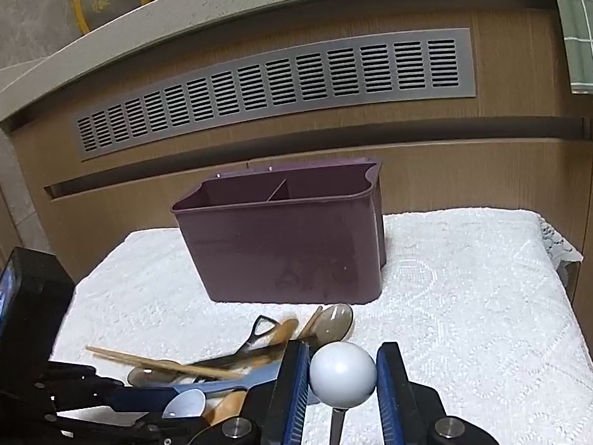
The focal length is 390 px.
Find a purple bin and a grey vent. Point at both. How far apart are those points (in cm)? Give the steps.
Purple bin: pixel (285, 233), depth ≈ 31.6 cm
Grey vent: pixel (419, 64), depth ≈ 38.8 cm
Offset across the image ≈ 23.2 cm
Depth offset = 38.8 - 31.6 = 7.2 cm
Straight-line distance = √(offset across the image² + depth offset²) = √(23.2² + 7.2²) = 24.3 cm
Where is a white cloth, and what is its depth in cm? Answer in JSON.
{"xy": [475, 307], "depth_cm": 31.0}
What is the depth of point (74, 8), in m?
0.59
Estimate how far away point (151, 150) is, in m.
0.50
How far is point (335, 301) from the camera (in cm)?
34.8
